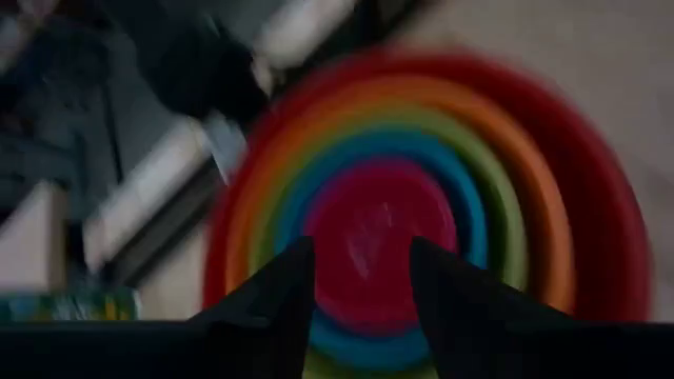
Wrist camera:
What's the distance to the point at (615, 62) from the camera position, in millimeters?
260

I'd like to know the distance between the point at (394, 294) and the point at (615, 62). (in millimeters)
246

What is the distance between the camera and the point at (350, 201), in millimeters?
253

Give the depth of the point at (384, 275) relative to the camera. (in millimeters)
228

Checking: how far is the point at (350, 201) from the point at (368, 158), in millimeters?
34

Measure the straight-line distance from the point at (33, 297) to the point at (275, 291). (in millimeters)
429

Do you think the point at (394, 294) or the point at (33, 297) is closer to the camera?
point at (394, 294)

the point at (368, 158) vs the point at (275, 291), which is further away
point at (368, 158)

